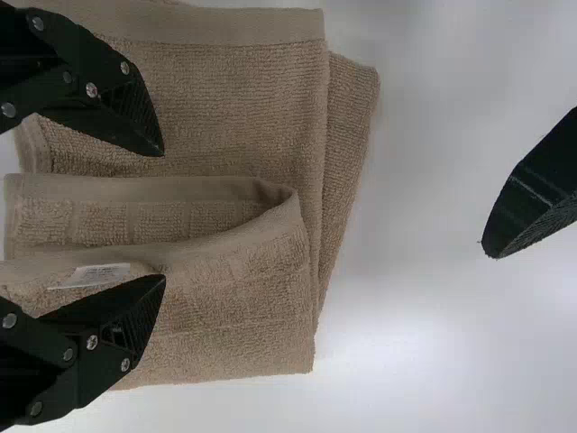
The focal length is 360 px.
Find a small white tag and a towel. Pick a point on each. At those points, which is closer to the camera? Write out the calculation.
Small white tag: pixel (101, 274), depth ≈ 19.5 cm
Towel: pixel (255, 101), depth ≈ 22.2 cm
Comparison: 19.5 < 22.2
Answer: small white tag
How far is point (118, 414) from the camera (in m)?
0.248
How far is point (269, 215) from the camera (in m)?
0.211
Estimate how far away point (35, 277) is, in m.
0.188
